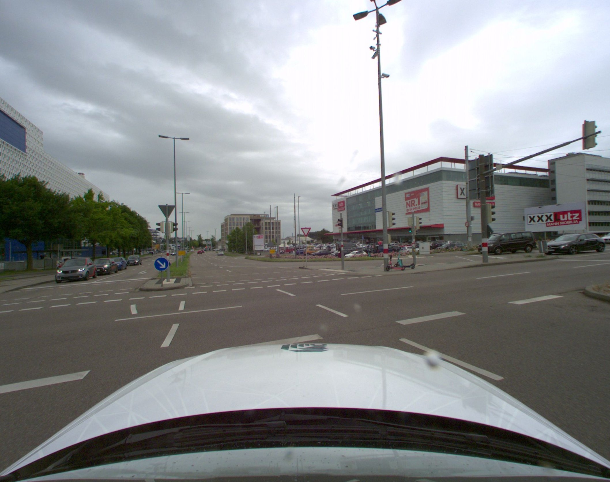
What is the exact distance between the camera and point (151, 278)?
17705mm

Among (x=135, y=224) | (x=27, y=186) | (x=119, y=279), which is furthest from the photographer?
(x=135, y=224)

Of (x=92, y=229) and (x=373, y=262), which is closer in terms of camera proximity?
(x=373, y=262)

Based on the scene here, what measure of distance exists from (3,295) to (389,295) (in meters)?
18.3

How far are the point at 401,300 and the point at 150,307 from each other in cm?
702

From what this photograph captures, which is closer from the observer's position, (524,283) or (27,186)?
(524,283)

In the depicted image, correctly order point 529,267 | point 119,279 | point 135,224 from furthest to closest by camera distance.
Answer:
point 135,224
point 119,279
point 529,267

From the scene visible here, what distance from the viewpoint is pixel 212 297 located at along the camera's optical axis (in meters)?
9.45

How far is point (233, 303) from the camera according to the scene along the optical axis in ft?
26.4

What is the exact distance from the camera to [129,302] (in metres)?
9.18

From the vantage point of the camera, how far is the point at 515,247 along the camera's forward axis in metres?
25.4

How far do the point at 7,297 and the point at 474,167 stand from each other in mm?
25640

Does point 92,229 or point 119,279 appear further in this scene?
point 92,229

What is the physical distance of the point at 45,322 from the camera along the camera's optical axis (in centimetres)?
687

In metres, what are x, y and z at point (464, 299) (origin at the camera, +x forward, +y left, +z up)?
(6.94, -3.90, -1.40)

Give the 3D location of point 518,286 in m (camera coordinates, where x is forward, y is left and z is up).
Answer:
(8.25, -6.19, -1.30)

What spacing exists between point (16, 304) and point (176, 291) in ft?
18.6

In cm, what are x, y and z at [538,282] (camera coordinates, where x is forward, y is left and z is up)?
(866, -712, -126)

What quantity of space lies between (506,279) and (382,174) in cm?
760

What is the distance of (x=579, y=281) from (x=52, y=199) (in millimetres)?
42832

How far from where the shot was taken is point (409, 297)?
24.5ft

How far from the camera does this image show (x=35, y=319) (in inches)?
286

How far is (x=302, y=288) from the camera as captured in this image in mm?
10202
